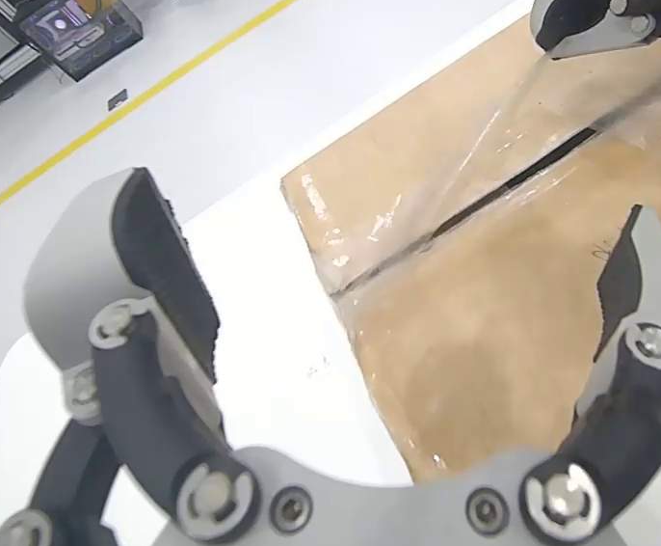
camera range to the surface at 24,260 - 1939mm
the surface at 400,285 depth (from camera) - 249mm
front-most of the surface at 116,48, the surface at 560,54 - the surface at 560,54
farther object (the surface at 646,369 | the surface at 429,242) - the surface at 429,242
